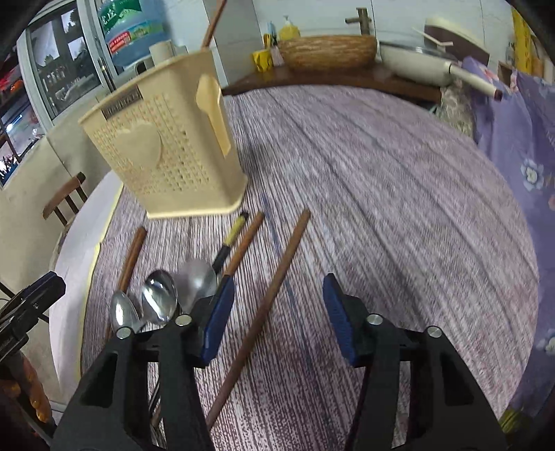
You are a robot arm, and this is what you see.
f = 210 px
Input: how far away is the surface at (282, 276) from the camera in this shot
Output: The surface at (282, 276) sits about 15.5 centimetres away.
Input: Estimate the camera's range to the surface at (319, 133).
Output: The depth is 28.5 centimetres.
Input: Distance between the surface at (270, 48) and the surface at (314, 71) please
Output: The distance is about 39.5 centimetres.
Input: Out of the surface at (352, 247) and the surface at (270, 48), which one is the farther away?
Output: the surface at (270, 48)
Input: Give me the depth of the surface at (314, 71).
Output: Roughly 58.0 centimetres.
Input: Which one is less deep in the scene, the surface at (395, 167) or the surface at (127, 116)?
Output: Closer: the surface at (127, 116)
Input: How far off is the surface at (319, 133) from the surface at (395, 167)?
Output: roughly 12.4 centimetres
